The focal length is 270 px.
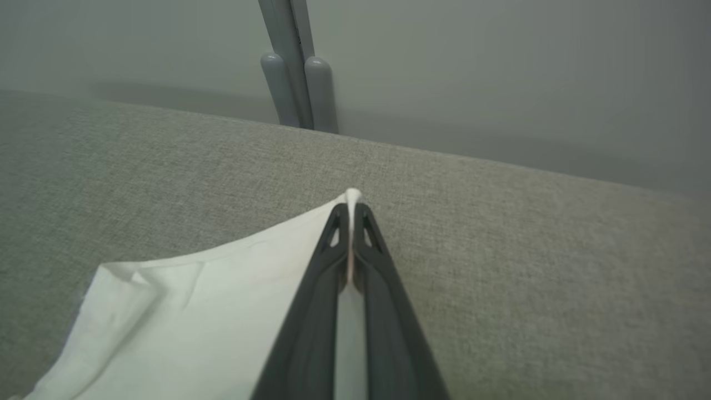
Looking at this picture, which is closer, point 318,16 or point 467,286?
point 467,286

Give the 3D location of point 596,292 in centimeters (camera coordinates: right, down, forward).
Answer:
(11.8, 4.7, 12.6)

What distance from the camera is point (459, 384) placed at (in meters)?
0.105

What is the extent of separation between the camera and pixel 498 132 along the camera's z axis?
41.2 centimetres

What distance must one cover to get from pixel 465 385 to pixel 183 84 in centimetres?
57.2

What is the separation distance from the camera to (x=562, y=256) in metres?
0.134

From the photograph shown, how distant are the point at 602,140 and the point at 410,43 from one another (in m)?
0.310

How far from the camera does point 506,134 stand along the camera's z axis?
41.2 centimetres

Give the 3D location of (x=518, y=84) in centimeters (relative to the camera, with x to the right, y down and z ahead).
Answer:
(21.0, -14.1, 34.1)

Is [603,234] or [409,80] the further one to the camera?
[409,80]

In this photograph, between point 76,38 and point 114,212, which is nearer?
point 114,212

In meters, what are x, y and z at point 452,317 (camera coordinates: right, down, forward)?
(0.044, 0.054, 0.118)

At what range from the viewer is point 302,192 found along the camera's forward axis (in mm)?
150

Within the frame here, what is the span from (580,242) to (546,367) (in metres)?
0.068

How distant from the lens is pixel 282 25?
0.353 m

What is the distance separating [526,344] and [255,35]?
436mm

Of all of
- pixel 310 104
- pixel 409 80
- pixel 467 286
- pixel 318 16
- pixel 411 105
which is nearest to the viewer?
pixel 467 286

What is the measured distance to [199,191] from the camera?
0.149 meters

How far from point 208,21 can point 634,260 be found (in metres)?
0.494

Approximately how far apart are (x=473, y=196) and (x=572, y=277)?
6.1 centimetres

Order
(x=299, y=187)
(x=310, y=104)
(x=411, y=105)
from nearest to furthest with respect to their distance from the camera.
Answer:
(x=299, y=187) < (x=411, y=105) < (x=310, y=104)

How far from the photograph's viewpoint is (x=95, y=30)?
0.409 meters

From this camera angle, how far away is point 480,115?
395 millimetres
